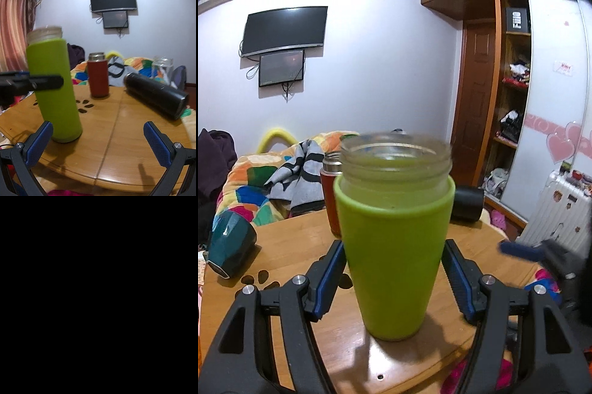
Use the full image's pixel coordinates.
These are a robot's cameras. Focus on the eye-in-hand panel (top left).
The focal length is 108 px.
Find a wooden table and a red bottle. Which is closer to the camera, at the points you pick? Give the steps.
Wooden table: pixel (126, 130), depth ≈ 19.3 cm
Red bottle: pixel (98, 76), depth ≈ 29.9 cm
Comparison: 19.3 < 29.9
Closer: wooden table
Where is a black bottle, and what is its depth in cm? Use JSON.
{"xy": [155, 93], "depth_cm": 22.8}
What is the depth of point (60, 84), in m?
0.12
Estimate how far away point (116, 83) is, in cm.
51.8
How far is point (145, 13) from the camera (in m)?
1.26
